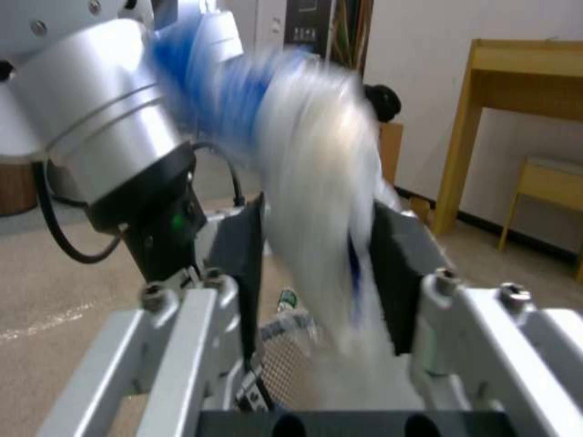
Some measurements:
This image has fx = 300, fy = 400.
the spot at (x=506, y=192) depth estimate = 1759mm
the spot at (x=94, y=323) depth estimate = 780mm
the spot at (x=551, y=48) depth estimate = 1307mm
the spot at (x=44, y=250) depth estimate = 1056mm
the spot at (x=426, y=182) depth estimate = 2065mm
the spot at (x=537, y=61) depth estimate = 1329mm
